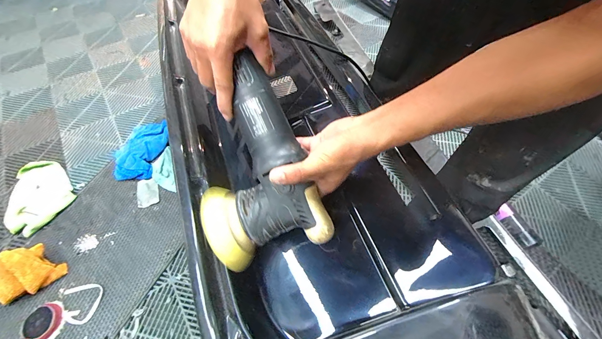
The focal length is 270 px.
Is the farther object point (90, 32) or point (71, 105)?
point (90, 32)

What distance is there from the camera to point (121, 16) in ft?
5.06

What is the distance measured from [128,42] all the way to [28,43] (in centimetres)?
46.8

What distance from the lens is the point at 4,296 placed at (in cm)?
68.1

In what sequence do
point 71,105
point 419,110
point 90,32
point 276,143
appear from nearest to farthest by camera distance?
point 419,110 < point 276,143 < point 71,105 < point 90,32

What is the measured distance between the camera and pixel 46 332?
2.221ft

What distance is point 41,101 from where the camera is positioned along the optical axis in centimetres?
115.2

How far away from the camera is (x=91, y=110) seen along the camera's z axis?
1.12 m

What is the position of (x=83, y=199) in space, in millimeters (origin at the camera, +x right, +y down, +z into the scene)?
(-721, 101, 895)

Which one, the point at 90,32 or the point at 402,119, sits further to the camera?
the point at 90,32

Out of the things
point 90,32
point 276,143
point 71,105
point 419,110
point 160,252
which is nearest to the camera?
point 419,110

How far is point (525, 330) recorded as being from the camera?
0.29 meters

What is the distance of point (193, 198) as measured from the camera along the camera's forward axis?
384mm

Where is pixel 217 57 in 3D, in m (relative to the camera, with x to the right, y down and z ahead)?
(-0.093, -0.124, 0.299)

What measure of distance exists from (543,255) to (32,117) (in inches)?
75.00

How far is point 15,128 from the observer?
1.06 meters

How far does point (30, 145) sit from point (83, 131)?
0.18 metres

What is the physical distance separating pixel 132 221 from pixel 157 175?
0.569 ft

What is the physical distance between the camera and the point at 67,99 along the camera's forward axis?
3.795 ft

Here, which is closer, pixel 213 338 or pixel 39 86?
pixel 213 338

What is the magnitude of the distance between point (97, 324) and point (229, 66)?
78.1 centimetres

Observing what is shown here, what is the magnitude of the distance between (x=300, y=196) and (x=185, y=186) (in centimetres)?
17.4

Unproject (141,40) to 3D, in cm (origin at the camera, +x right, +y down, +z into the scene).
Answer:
(-83.4, -67.6, 141.3)
